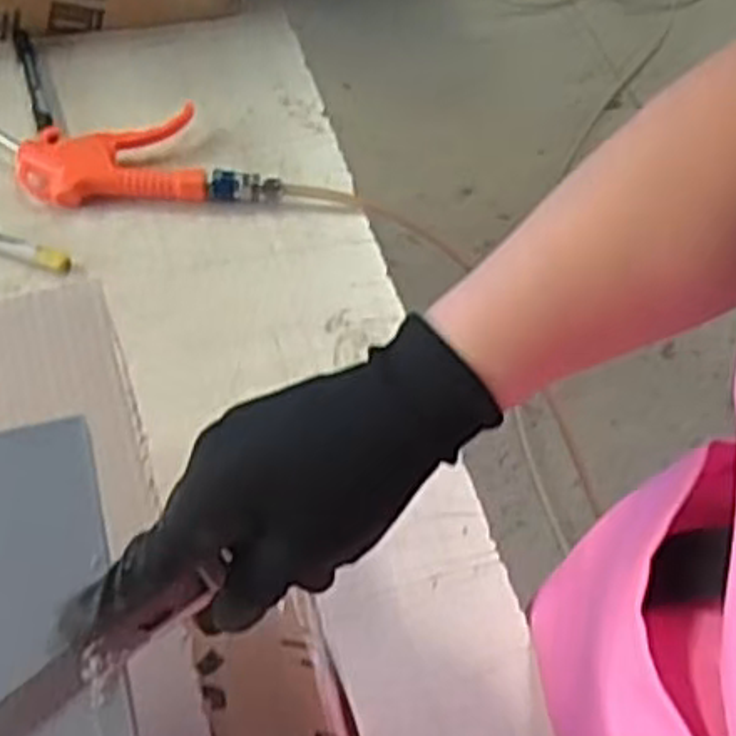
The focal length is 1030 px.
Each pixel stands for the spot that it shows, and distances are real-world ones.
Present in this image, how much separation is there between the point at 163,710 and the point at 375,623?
177 mm

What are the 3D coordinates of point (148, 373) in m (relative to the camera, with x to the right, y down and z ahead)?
(-0.146, 0.004, 0.688)

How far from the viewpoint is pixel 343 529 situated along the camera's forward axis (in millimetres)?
376

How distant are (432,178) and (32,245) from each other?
107.9 centimetres

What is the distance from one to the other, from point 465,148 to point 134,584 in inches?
57.41

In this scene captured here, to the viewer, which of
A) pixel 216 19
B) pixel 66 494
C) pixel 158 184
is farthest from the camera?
pixel 216 19

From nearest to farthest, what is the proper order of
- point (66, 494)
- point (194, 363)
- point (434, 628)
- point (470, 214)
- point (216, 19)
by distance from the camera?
point (66, 494) → point (434, 628) → point (194, 363) → point (216, 19) → point (470, 214)

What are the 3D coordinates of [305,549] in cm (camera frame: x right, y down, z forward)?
(-2.3, 6.6, 37.6)

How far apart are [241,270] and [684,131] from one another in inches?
17.64

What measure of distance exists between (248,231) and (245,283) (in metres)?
0.051

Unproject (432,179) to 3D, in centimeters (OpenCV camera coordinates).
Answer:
(10.9, -31.7, 174.2)

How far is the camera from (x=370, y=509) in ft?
1.233

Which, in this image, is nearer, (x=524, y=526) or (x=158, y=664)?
(x=158, y=664)

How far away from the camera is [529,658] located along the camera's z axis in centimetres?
60.6

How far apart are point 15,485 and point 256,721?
0.147 m

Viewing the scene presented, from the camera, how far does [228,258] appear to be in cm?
76.7

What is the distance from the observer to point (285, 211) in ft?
2.584

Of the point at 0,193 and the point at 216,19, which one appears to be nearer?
the point at 0,193

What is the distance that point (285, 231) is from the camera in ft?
2.565

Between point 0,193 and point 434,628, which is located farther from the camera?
point 0,193

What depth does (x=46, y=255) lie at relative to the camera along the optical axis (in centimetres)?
74.5

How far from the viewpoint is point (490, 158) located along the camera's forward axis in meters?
1.725

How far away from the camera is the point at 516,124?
5.671ft
